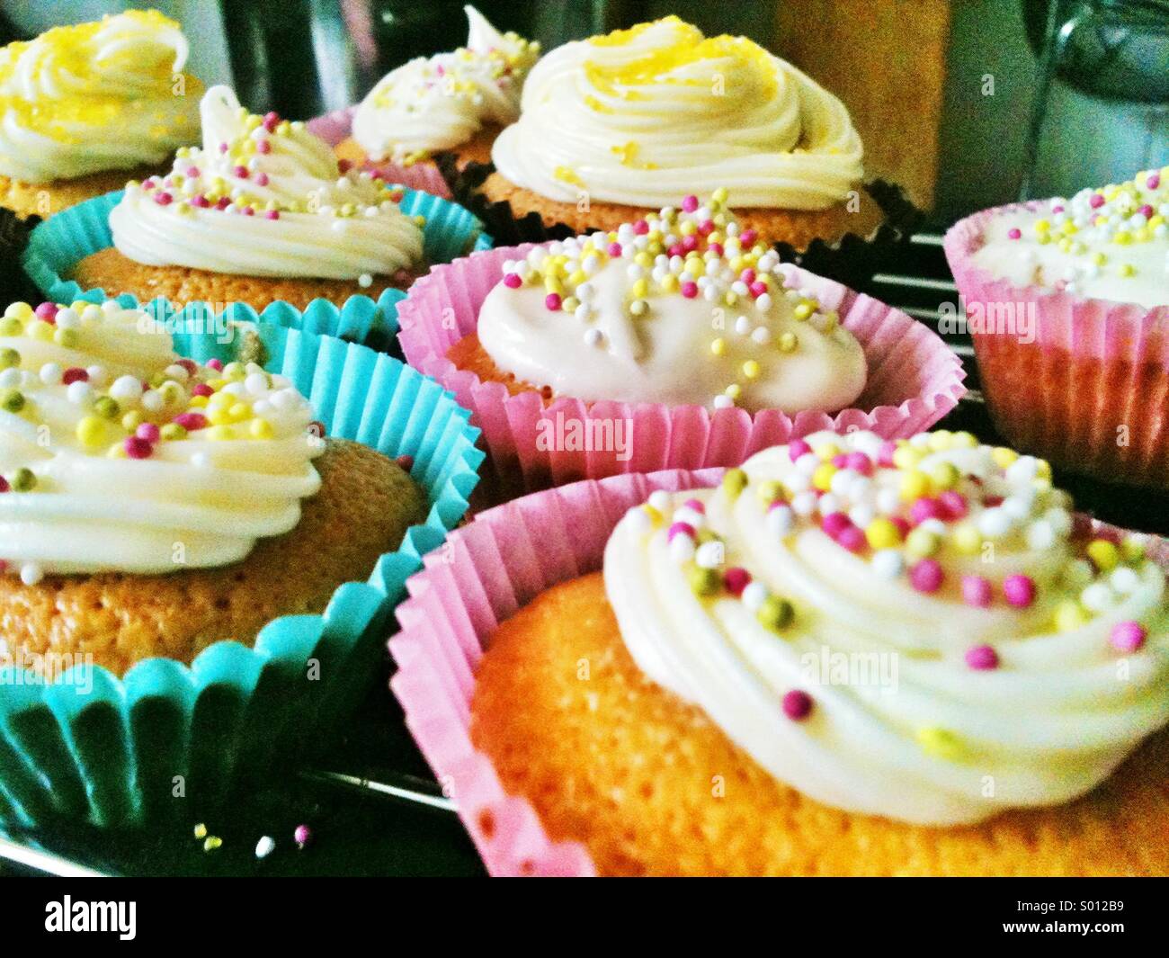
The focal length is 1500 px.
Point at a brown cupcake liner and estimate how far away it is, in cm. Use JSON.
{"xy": [817, 256], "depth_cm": 22.2}
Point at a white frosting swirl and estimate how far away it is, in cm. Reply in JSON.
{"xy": [671, 319], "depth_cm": 17.9}
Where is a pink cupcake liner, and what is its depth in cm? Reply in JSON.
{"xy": [665, 427], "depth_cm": 17.2}
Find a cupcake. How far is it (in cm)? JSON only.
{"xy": [665, 347], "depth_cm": 17.7}
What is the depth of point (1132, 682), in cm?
13.2
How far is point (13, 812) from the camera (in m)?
0.15
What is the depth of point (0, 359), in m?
0.15
